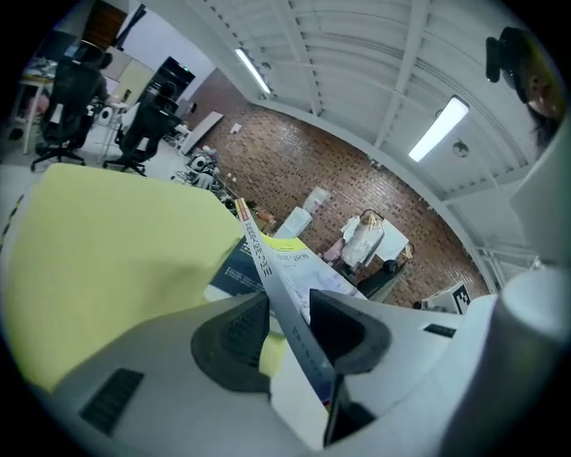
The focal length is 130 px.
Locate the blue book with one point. (x=235, y=273)
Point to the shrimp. not in the image
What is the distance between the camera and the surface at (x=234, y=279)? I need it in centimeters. 23
